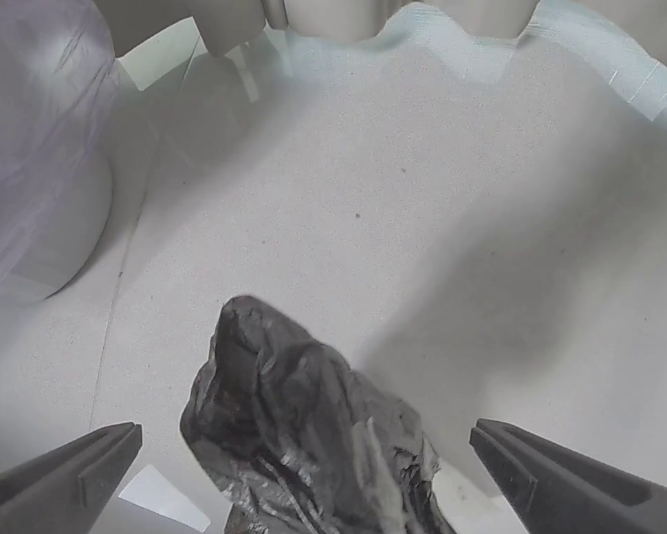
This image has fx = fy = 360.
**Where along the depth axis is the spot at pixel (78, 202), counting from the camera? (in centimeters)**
22.5 cm

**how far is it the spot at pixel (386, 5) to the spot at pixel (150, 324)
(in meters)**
0.338 m

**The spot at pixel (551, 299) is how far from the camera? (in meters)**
0.240 m

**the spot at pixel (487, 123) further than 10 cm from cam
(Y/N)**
Y

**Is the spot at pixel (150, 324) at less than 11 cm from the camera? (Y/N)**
N

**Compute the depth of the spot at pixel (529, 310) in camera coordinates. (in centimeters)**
23.9 cm

